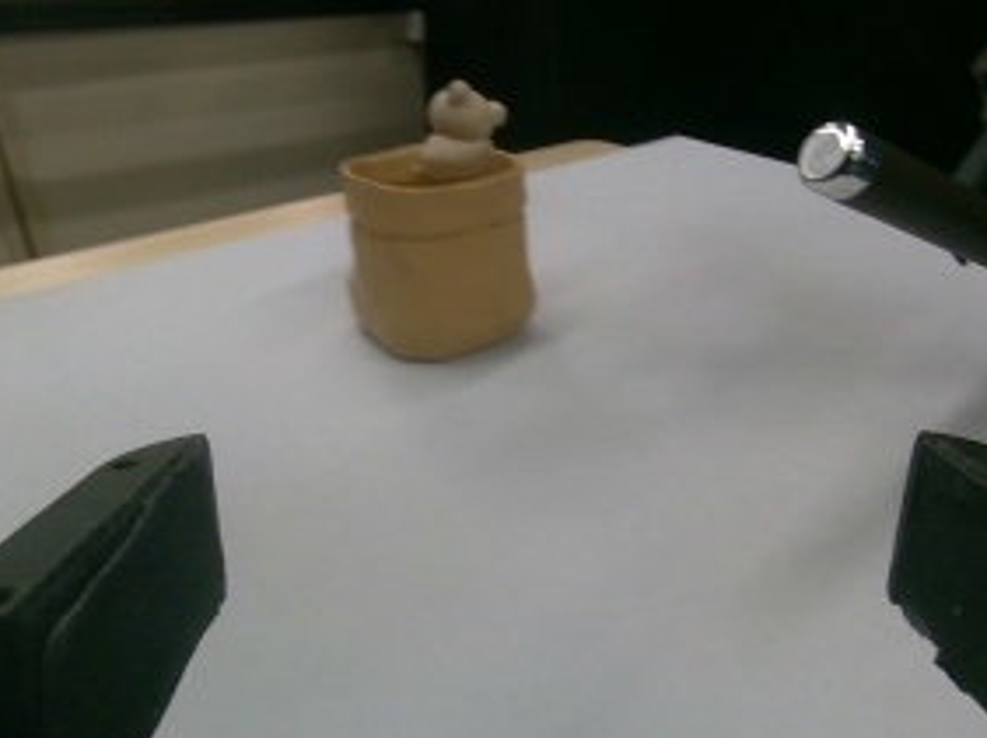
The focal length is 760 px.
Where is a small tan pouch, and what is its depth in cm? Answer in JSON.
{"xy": [435, 253], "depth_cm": 30.5}
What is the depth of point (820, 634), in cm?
21.3
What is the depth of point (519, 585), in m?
0.227
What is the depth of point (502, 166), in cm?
33.3
